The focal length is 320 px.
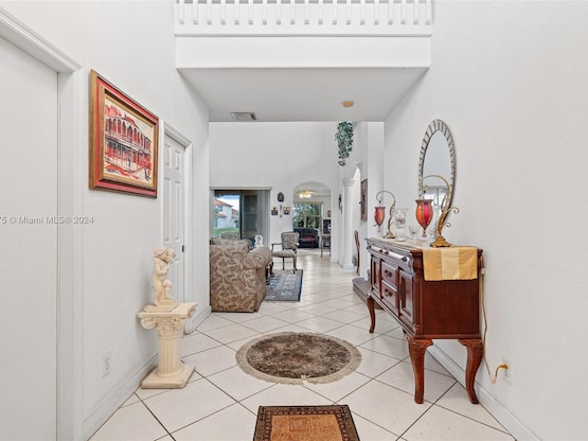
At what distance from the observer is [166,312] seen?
2305 mm

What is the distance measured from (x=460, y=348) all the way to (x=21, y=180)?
295 centimetres

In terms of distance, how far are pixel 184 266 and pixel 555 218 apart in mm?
3174

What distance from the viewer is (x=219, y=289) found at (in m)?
4.20

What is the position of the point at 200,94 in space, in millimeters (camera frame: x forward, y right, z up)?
(3707, -1089, 1468)

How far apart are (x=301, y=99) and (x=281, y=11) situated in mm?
979

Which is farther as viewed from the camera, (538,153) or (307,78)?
(307,78)

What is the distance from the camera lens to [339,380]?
7.89 feet

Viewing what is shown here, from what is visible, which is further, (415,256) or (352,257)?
(352,257)

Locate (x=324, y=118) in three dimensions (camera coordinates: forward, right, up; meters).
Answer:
(4.61, 0.45, 1.49)

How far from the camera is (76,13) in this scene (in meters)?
1.68

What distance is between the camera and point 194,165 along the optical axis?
377cm

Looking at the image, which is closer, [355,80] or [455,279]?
[455,279]

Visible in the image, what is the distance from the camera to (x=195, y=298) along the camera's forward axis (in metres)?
3.61

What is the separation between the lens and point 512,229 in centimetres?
180

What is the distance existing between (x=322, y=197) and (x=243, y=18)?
13.7m

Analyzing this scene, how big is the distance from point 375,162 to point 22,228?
5.29m

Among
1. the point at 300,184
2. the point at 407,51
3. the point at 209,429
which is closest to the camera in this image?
the point at 209,429

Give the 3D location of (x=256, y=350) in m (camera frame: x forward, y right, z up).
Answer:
(2.96, -0.35, -1.21)

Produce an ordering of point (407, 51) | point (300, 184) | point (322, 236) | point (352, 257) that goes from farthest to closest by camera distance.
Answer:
point (322, 236) > point (300, 184) > point (352, 257) > point (407, 51)

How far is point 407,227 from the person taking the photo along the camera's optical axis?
12.3 feet

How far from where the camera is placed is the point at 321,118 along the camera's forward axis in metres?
4.61

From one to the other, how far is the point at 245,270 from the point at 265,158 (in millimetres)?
6508
